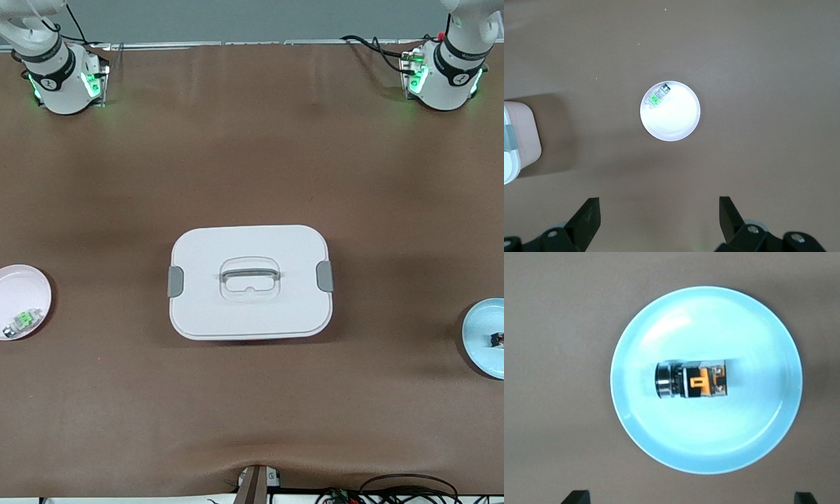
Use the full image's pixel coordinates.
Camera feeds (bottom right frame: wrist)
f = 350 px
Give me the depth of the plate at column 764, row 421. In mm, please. 344 millimeters
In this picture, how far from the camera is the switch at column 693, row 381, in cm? 31.4 centimeters
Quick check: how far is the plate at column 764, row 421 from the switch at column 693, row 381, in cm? 9.0 centimeters
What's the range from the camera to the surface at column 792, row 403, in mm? 330 millimeters
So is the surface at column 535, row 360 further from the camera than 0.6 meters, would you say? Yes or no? no
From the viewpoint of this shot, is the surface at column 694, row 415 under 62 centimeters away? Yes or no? yes
